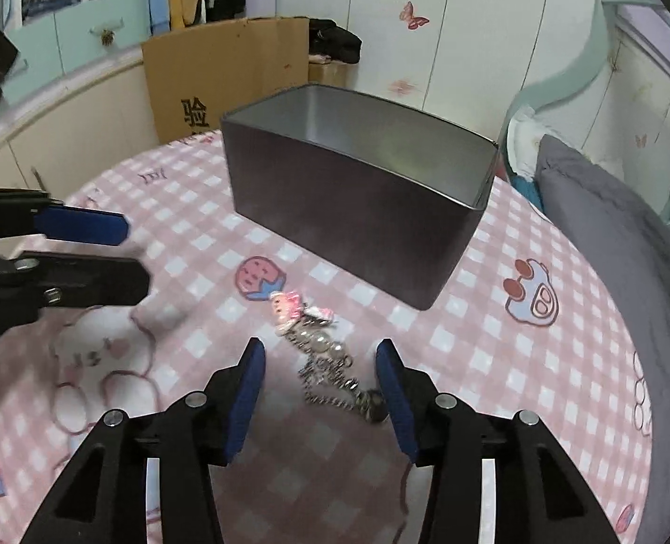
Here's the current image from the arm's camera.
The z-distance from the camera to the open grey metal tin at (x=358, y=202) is 4.9 in.
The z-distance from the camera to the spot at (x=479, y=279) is 6.5 in.
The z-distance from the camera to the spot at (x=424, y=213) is 4.3 in.
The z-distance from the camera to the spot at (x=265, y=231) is 6.9 in.
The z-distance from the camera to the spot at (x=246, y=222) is 7.0 in.
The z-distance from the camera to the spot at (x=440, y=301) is 6.0 in.
